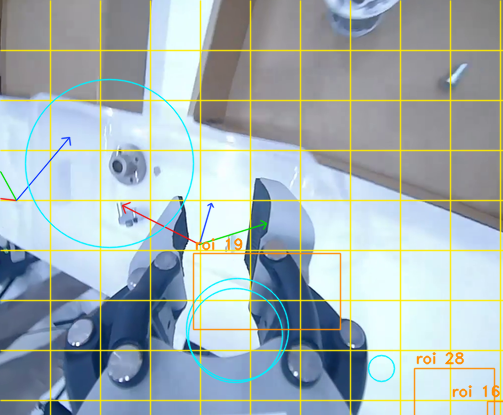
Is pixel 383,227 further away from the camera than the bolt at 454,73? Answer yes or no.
Yes.
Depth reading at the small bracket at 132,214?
Estimated at 326 millimetres.
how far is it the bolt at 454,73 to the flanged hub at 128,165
The distance is about 360 millimetres.
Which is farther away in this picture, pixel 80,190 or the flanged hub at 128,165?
Pixel 80,190, it's more distant.
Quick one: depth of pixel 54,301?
Pixel 54,301 sits about 789 millimetres away.
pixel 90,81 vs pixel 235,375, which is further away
The more distant is pixel 90,81.
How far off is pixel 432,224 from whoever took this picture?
Around 247 millimetres.
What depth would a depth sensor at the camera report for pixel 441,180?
Roughly 230 millimetres.
